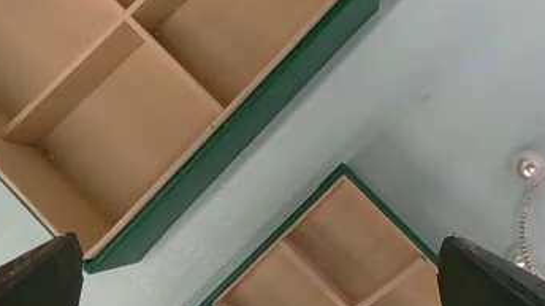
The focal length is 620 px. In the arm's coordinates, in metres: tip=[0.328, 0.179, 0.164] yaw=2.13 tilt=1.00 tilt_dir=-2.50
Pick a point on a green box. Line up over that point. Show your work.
Green box: at (343, 202)
Going straight down, the gripper lands at: (299, 246)
Error right in the picture ~ 0.020 m
Error up in the picture ~ 0.021 m
Picture right, in the arm's axes = (cos(yaw), sin(yaw)) = (cos(2.13), sin(2.13)) = (-0.531, 0.848)
Picture up, in the arm's axes = (-sin(yaw), cos(yaw)) = (-0.848, -0.531)
Move = error right * picture right + error up * picture up = 0.020 * (-0.531, 0.848) + 0.021 * (-0.848, -0.531) = (-0.028, 0.006) m
Target = tip + move = (0.328, 0.179) + (-0.028, 0.006) = (0.300, 0.185) m
Length of the move = sqrt((-0.028)**2 + 0.006**2) = 0.029 m
Lined up before moving (within 0.02 m)? 0.029 >= 0.02, so no
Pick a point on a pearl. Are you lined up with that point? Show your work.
Pearl: at (533, 165)
Going straight down, the gripper lands at: (299, 246)
Error right in the picture ~ 0.106 m
Error up in the picture ~ 0.036 m
Picture right, in the arm's axes = (cos(yaw), sin(yaw)) = (cos(2.13), sin(2.13)) = (-0.531, 0.848)
Picture up, in the arm's axes = (-sin(yaw), cos(yaw)) = (-0.848, -0.531)
Move = error right * picture right + error up * picture up = 0.106 * (-0.531, 0.848) + 0.036 * (-0.848, -0.531) = (-0.087, 0.071) m
Target = tip + move = (0.328, 0.179) + (-0.087, 0.071) = (0.241, 0.250) m
Length of the move = sqrt((-0.087)**2 + 0.071**2) = 0.112 m
Lined up (within 0.02 m)? 0.112 >= 0.02, so no
